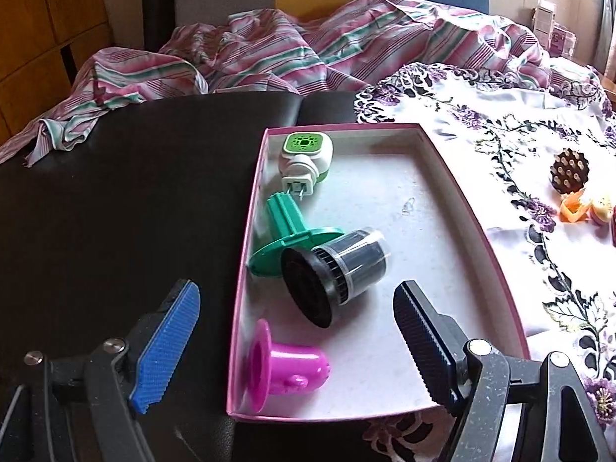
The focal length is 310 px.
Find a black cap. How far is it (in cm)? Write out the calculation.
Location: (315, 282)
Endpoints: (293, 248), (336, 315)
Size in pixels = sqrt((336 - 293)**2 + (315 - 248)**2) = 80 px
Physical size ~ 5.0 cm
Depth = focal length * physical size / size in pixels = 310 * 5.0 / 80 = 19.4 cm
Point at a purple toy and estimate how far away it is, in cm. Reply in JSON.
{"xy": [277, 367], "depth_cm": 14.8}
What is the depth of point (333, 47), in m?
0.683
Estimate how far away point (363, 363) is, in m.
0.180
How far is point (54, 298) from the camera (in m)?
0.229
